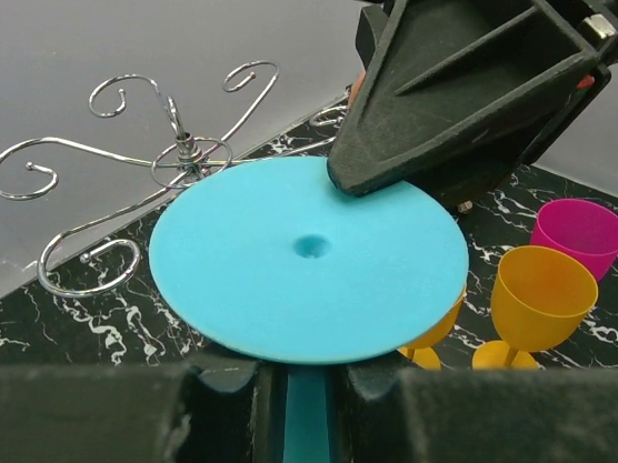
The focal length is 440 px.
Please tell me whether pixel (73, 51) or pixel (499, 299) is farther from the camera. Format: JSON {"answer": "pixel (73, 51)"}
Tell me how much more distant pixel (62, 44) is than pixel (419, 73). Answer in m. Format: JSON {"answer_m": 0.466}
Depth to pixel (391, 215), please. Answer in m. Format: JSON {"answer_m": 0.111}
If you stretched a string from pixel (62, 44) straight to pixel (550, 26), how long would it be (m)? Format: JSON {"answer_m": 0.656}
